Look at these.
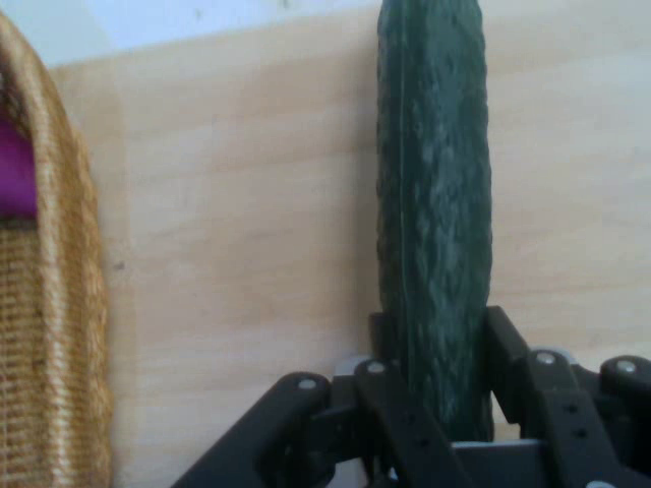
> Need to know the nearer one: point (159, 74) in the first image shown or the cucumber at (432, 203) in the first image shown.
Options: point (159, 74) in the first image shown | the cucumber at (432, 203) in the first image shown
the cucumber at (432, 203) in the first image shown
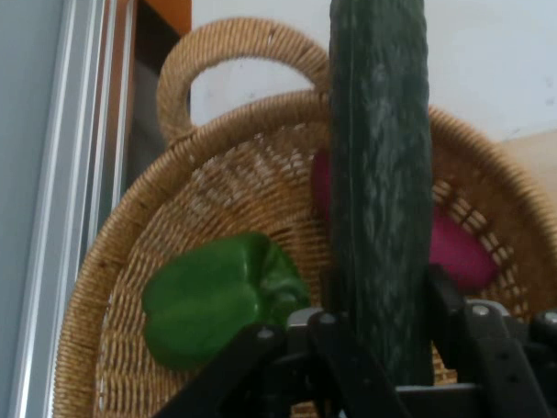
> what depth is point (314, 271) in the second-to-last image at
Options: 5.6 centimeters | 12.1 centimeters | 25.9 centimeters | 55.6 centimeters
25.9 centimeters
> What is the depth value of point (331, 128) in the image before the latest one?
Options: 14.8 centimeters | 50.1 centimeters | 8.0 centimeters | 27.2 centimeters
27.2 centimeters
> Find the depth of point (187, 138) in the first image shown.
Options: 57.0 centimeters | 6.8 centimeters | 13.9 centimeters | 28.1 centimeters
28.1 centimeters
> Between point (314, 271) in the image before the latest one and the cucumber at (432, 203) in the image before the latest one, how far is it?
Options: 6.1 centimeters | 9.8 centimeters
9.8 centimeters
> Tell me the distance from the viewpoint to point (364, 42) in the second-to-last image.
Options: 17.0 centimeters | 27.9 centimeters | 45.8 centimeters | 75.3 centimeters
27.9 centimeters
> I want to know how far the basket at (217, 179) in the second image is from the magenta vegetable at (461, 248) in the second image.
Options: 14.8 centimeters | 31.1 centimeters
14.8 centimeters
